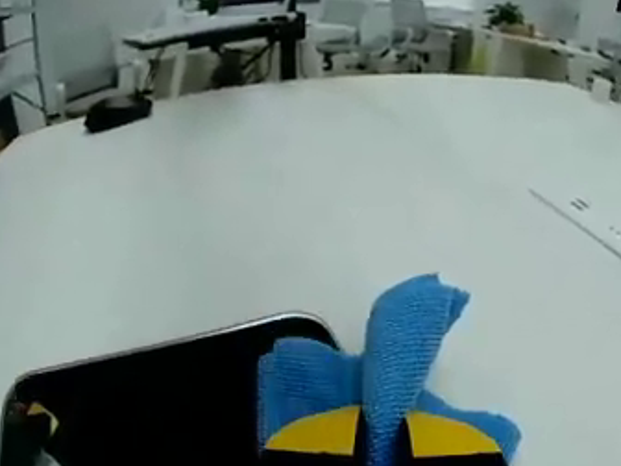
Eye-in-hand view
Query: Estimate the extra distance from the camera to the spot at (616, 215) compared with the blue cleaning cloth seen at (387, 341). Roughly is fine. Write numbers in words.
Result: five inches
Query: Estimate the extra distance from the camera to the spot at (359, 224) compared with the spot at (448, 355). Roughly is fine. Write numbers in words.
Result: four inches
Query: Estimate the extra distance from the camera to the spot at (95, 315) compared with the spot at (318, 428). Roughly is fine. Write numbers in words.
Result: four inches
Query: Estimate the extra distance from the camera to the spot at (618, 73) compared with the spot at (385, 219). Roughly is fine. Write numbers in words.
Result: ninety-eight inches
